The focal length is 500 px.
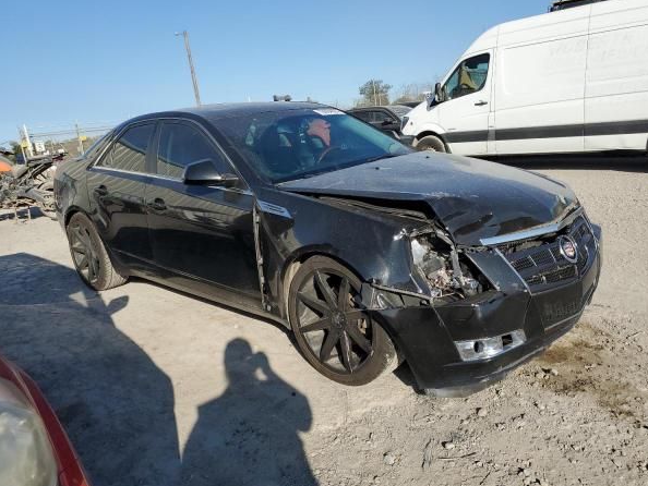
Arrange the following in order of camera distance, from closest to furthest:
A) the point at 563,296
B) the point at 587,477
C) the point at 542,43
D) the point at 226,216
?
the point at 587,477 < the point at 563,296 < the point at 226,216 < the point at 542,43

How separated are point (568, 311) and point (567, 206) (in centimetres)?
67

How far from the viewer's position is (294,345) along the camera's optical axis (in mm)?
3483

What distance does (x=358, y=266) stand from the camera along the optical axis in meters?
2.56

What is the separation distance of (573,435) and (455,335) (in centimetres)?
74

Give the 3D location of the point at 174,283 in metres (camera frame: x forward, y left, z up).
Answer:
(4.02, 1.20, -0.33)

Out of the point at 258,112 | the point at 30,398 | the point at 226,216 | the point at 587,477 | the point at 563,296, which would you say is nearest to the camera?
the point at 30,398

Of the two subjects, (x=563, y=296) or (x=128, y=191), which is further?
(x=128, y=191)

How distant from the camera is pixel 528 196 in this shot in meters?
2.72

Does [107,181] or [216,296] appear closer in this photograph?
[216,296]

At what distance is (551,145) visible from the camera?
8.32m

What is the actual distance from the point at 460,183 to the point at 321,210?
2.64 feet

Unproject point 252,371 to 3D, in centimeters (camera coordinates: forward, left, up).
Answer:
(324, 46, -83)

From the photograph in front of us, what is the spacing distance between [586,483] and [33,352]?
3.62 meters

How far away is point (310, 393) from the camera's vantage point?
2900mm

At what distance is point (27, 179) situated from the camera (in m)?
9.85

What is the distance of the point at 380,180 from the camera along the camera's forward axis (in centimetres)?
293

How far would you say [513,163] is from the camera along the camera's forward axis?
1032cm

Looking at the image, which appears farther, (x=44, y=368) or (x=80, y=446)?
(x=44, y=368)

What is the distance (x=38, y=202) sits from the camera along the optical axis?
9.50m

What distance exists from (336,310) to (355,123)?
6.89 ft

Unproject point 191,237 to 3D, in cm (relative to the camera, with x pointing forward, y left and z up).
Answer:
(355, 94, 4)

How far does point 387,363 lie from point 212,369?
49.9 inches
